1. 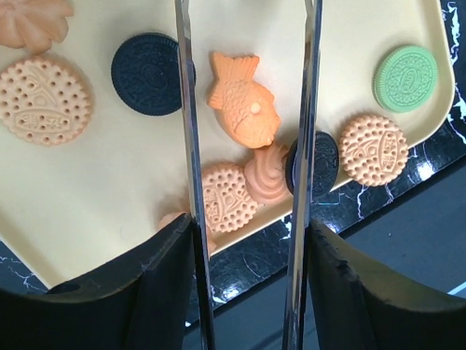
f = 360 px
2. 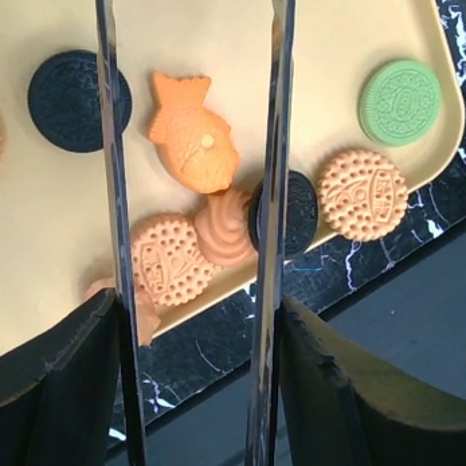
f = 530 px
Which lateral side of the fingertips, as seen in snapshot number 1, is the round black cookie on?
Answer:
left
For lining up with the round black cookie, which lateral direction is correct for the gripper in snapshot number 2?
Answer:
left
